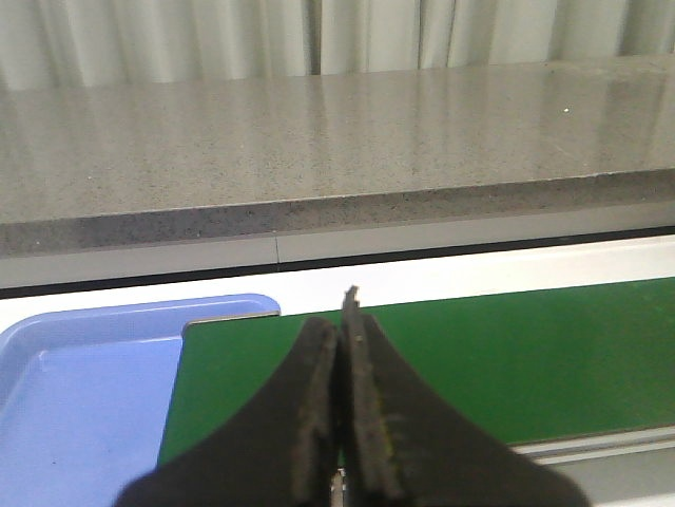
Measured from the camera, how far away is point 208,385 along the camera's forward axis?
1.213 feet

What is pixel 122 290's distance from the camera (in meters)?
0.59

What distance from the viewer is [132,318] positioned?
50.6cm

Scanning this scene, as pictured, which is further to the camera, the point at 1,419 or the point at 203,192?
the point at 203,192

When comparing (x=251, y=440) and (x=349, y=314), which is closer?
(x=251, y=440)

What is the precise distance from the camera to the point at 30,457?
0.40 m

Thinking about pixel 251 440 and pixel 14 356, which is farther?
pixel 14 356

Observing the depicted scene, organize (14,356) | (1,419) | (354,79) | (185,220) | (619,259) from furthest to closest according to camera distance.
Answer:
(354,79), (619,259), (185,220), (14,356), (1,419)

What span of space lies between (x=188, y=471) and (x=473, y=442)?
3.6 centimetres

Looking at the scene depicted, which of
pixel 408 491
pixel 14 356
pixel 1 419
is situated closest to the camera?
pixel 408 491

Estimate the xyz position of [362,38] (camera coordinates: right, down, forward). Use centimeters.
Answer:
(4.9, -39.0, 106.0)

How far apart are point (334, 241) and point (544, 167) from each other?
10.61 inches

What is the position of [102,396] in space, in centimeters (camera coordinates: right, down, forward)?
(-20.4, 14.4, 45.1)

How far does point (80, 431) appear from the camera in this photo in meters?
0.42

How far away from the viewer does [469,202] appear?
1.980 feet

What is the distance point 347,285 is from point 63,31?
82.4cm

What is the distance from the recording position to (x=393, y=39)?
3.489ft

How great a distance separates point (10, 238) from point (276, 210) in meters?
0.28

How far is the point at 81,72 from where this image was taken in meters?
1.04

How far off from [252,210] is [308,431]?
20.07 inches

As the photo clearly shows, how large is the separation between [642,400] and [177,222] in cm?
45.4

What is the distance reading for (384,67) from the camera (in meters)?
1.09

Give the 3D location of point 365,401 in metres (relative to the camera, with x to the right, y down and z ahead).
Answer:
(0.004, 0.027, 0.082)
